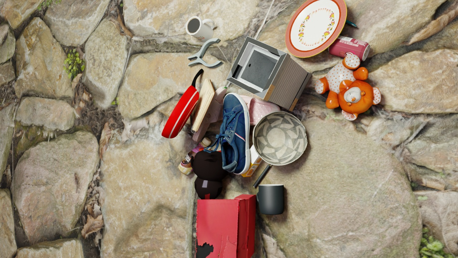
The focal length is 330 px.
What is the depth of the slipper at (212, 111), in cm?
123.7
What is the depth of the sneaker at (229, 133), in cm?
113.2
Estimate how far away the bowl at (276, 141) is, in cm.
110.1
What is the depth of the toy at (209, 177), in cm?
119.7
